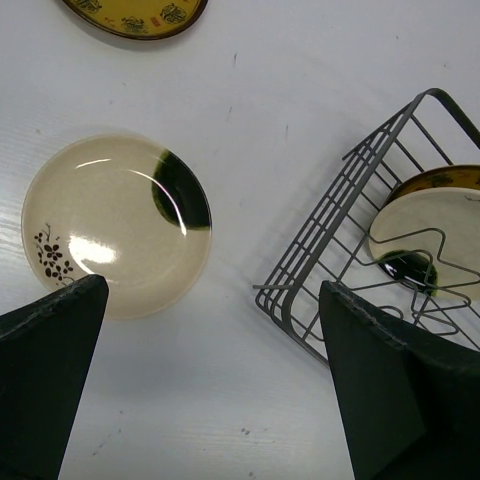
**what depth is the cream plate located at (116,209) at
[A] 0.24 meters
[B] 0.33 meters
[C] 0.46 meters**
[B]

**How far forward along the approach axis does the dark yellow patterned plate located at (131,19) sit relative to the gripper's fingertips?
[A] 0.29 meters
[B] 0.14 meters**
[A]

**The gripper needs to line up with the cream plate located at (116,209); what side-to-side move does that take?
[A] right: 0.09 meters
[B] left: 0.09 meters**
[B]

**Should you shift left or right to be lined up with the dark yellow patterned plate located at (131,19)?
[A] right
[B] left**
[B]

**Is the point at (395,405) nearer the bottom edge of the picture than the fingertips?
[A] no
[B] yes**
[B]

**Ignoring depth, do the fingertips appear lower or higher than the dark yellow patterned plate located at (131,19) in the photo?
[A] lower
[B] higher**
[A]

